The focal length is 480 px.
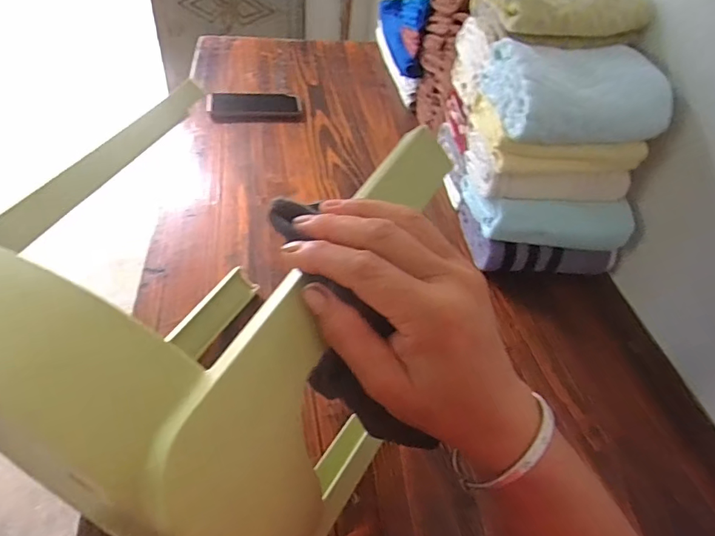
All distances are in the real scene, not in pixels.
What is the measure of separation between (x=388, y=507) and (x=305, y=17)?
2300mm

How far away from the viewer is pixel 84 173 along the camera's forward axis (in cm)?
32.3

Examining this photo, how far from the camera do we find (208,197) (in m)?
0.69

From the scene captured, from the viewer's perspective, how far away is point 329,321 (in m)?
0.22

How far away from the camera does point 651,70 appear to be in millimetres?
508

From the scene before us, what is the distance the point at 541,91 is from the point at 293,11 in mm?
2057

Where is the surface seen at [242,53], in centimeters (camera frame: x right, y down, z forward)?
(-25.6, -48.0, 106.1)

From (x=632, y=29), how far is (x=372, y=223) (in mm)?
510

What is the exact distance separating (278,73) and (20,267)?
885 millimetres

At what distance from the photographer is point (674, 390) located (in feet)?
1.68

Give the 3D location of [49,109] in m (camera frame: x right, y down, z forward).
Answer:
(-1.508, -0.776, 2.326)

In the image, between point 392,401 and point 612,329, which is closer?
point 392,401

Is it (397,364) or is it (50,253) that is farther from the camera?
(50,253)

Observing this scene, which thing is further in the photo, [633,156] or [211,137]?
[211,137]

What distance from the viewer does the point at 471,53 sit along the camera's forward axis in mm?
631

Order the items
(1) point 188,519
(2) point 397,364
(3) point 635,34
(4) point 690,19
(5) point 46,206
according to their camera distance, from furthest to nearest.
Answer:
1. (3) point 635,34
2. (4) point 690,19
3. (5) point 46,206
4. (2) point 397,364
5. (1) point 188,519

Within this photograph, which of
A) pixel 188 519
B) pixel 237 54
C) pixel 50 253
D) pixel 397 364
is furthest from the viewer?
pixel 237 54

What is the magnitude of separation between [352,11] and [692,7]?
206.6 cm

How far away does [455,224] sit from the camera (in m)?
0.69

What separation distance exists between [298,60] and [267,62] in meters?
0.07

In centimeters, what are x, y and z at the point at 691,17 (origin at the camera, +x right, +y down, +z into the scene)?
(35.5, -26.7, 50.5)

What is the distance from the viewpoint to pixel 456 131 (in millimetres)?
682

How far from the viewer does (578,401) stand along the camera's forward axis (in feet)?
1.65
